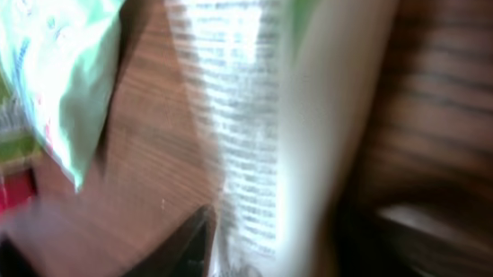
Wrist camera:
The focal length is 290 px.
The left/right gap between the gripper fingers and the teal packet near [57, 3] measures 0.092 m left.
The forward offset of the teal packet near [57, 3] from the gripper's fingertips along the gripper's axis is 0.058 m.
In the wrist camera image, pointing straight at the teal packet near [57, 3] requires the gripper to move up.
